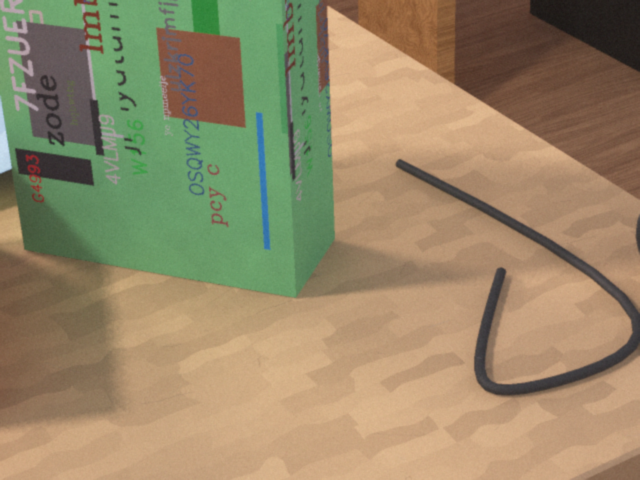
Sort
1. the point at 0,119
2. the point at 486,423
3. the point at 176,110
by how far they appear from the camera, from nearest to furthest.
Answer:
the point at 486,423 < the point at 176,110 < the point at 0,119

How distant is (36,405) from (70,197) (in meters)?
0.133

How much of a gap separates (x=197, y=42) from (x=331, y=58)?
1.024ft

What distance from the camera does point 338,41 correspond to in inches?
42.71

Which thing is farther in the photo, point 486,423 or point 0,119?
point 0,119

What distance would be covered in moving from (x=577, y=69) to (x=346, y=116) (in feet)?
6.665

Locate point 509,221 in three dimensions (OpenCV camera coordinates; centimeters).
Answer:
(10.4, -1.0, 86.8)

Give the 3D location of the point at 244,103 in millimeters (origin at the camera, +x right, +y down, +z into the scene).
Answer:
(-37, -66, 767)

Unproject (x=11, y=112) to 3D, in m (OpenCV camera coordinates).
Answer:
(-0.160, -0.066, 0.821)

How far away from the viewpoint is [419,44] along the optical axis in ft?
9.015

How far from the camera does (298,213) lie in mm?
801

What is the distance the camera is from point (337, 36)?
109.2 centimetres

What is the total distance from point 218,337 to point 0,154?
225 millimetres

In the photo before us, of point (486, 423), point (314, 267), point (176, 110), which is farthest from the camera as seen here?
point (314, 267)

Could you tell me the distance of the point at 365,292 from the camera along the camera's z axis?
82.2 centimetres

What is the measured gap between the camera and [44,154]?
82.8 cm

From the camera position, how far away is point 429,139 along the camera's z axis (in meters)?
0.961

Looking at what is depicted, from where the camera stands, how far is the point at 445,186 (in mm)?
903

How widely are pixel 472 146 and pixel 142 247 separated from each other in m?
0.227

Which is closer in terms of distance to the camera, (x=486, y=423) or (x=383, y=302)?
(x=486, y=423)

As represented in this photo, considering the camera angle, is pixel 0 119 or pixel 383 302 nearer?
pixel 383 302

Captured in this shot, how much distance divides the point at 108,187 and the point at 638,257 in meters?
0.283

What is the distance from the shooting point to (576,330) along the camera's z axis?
787mm
